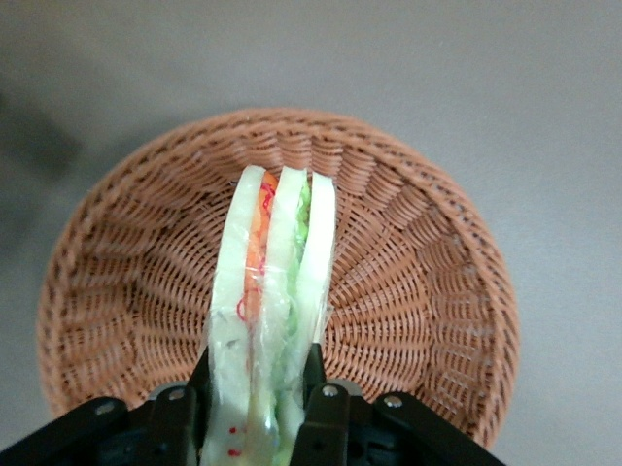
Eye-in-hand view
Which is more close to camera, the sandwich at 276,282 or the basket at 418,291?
sandwich
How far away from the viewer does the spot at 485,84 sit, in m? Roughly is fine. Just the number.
0.26
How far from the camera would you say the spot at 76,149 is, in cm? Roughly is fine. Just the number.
27
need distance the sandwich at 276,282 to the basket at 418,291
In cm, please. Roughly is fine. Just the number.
14
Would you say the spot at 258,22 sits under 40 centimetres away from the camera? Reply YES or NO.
YES
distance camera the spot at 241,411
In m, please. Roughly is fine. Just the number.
0.13
